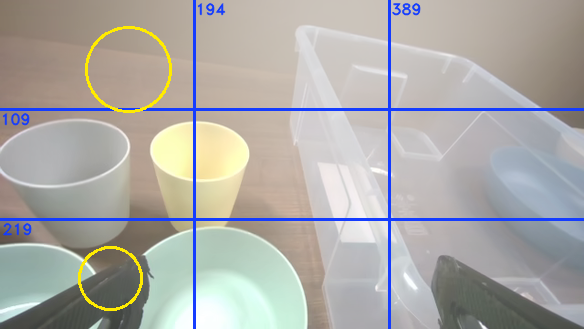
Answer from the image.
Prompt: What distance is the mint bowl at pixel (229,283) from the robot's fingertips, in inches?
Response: 6.6 inches.

